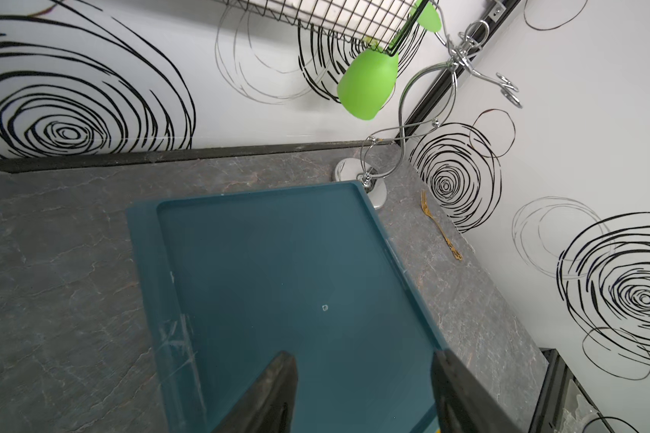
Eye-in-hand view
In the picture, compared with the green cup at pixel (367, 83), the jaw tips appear lower.
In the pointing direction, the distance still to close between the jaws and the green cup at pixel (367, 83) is 15.2 in.
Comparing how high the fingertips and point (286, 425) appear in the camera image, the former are higher.
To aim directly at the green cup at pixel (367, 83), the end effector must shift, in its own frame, up.
